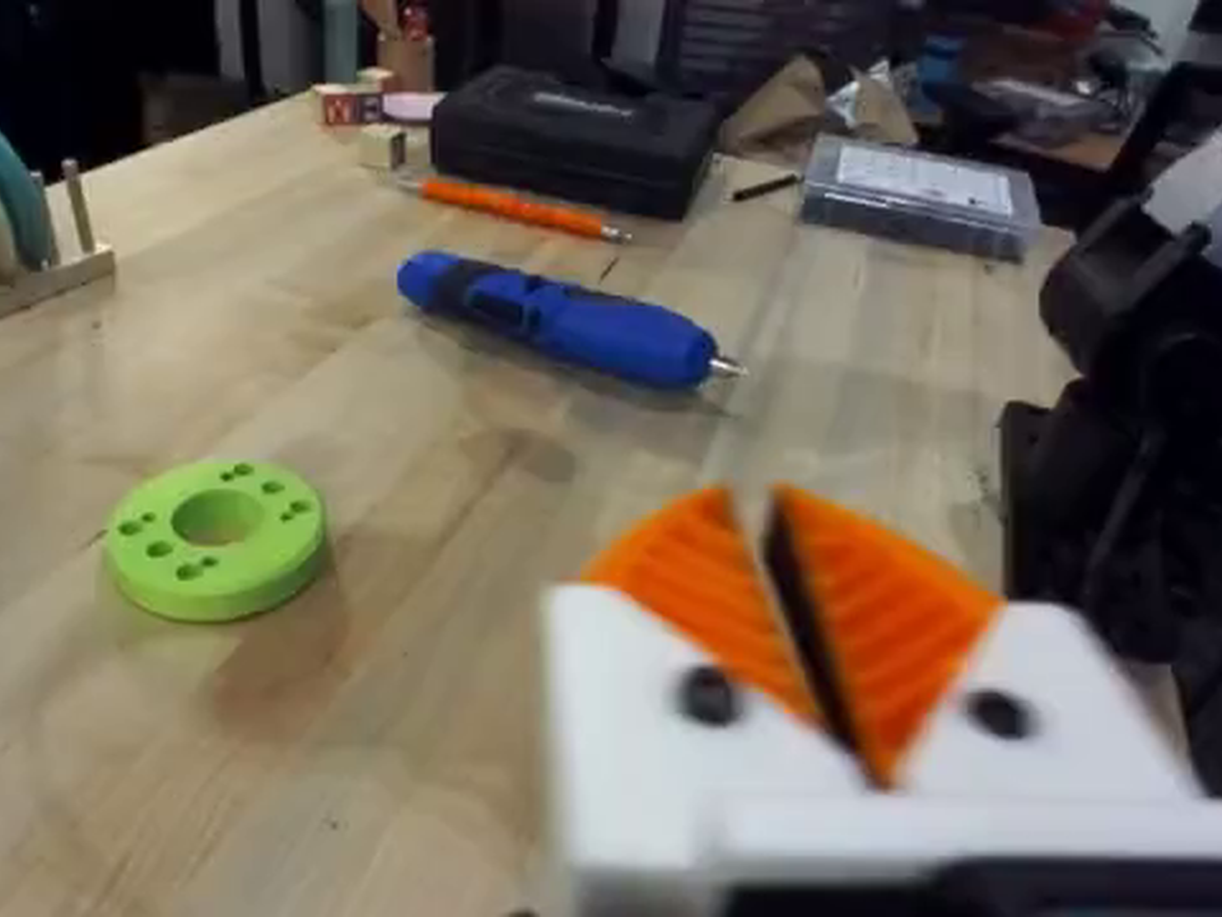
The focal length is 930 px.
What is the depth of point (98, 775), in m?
0.313
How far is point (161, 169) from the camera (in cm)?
76.2
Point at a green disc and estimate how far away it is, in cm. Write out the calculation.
Position in the image: (215, 533)
Endpoints: (108, 541), (324, 541)
Span in pixels = 324 - 108 = 216 px
True span ~ 8.6 cm
Depth = focal length * true span / span in pixels = 930 * 8.6 / 216 = 37.0 cm
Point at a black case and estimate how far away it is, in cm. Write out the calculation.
Position in the image: (609, 151)
Endpoints: (433, 115), (706, 164)
Span in pixels = sqrt((706 - 433)**2 + (164 - 115)**2) = 277 px
True span ~ 23.4 cm
Depth = focal length * true span / span in pixels = 930 * 23.4 / 277 = 78.6 cm
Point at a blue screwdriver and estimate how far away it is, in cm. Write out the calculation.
Position in the image: (604, 332)
Endpoints: (398, 282), (742, 368)
Span in pixels = sqrt((742 - 398)**2 + (368 - 282)**2) = 355 px
True span ~ 22.1 cm
Depth = focal length * true span / span in pixels = 930 * 22.1 / 355 = 57.9 cm
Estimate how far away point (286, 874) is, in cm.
29.2
